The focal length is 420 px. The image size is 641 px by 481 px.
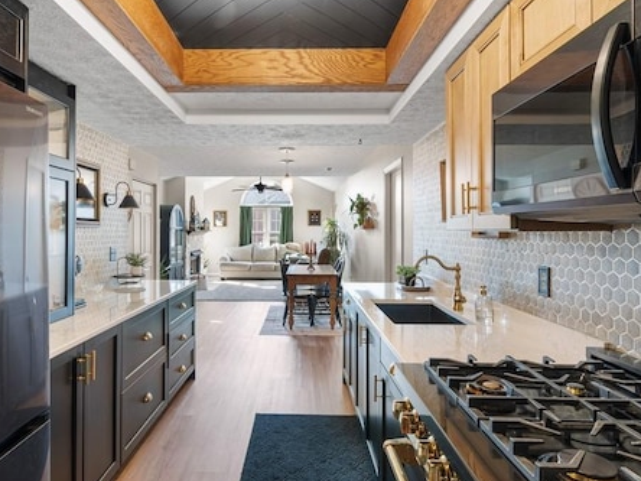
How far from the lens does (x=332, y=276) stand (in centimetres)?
530

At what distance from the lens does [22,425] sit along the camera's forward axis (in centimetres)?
122

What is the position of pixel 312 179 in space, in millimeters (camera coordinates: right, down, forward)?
(-270, -1770, 12161)

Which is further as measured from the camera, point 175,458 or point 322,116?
point 322,116

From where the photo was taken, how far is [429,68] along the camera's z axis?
2194 mm

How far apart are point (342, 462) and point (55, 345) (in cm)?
164

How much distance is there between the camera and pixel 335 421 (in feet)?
9.48

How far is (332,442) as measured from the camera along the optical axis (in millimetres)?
2592

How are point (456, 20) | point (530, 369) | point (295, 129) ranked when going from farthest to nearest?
point (295, 129) → point (456, 20) → point (530, 369)

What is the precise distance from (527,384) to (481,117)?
106cm

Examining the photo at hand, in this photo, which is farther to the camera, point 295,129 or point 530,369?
point 295,129

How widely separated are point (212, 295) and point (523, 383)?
7427mm

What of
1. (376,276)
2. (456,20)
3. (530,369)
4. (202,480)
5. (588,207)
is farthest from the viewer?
(376,276)

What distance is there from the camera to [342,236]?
9.53 m

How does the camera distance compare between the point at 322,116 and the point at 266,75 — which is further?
the point at 322,116

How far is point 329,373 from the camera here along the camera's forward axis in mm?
3853

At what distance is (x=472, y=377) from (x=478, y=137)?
1.01 meters

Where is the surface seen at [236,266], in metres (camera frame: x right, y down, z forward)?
(-2.26, 0.68, 10.94)

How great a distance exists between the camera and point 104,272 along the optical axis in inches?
126

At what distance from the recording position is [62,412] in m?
1.58

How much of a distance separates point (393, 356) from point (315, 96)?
187 centimetres

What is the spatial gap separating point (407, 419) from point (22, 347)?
115cm

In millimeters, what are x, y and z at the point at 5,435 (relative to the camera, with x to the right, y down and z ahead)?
(-906, 559, 1140)
